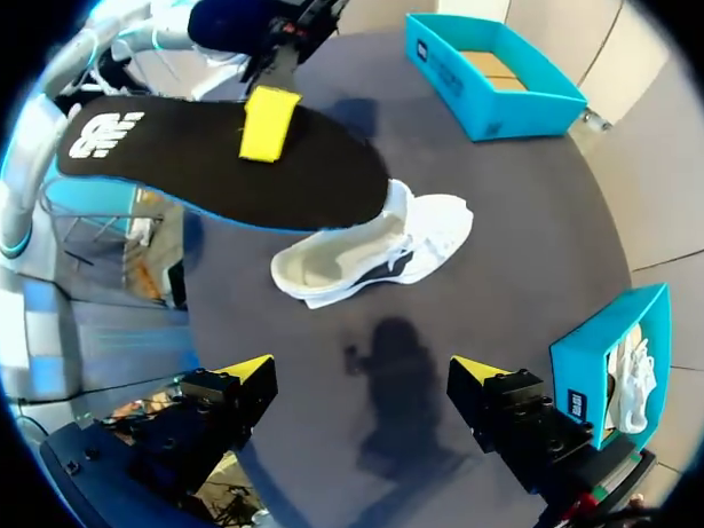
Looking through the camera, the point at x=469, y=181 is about 37.4 cm away.
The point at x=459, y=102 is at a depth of 36.0 cm.
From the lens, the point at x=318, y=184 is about 14.3 cm away.
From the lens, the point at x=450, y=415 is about 30.6 cm away.
